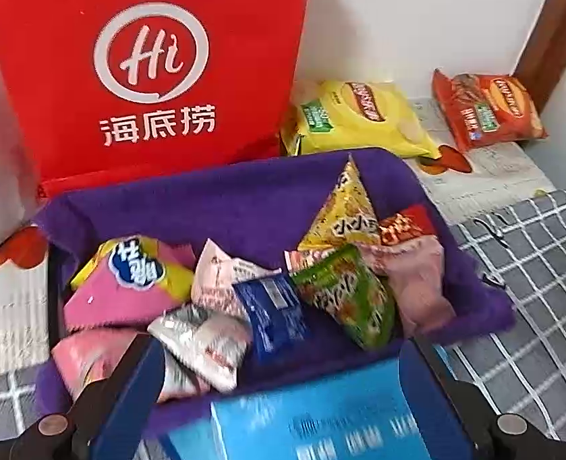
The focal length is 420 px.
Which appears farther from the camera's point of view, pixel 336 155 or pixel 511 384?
pixel 336 155

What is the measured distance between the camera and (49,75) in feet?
0.816

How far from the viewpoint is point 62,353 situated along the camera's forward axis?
8.70 inches

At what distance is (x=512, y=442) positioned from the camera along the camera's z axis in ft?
0.215

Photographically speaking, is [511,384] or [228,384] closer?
[228,384]

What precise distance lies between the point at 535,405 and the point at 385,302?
0.169m

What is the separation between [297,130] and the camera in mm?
410

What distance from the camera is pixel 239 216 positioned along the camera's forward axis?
37.6 cm

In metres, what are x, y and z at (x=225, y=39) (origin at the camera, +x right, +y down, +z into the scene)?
(-0.042, -0.139, 0.279)

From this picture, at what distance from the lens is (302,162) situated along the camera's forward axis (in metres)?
0.393

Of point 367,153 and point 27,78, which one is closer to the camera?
point 27,78

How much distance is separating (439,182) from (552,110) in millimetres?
335

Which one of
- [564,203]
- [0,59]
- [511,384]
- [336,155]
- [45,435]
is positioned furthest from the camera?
[564,203]

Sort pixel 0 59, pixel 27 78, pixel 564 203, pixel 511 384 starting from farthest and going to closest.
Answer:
pixel 564 203
pixel 511 384
pixel 27 78
pixel 0 59

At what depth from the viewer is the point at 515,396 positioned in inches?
11.43

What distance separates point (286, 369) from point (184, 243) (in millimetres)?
139

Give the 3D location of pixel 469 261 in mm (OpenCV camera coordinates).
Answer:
(158, 26, 327)

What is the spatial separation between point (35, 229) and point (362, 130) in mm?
348

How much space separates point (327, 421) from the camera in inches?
8.43

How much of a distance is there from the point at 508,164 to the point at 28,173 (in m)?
0.575

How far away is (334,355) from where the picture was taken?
302 millimetres

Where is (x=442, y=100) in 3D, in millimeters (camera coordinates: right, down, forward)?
(218, -177, 517)

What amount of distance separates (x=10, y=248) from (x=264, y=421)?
0.285 metres
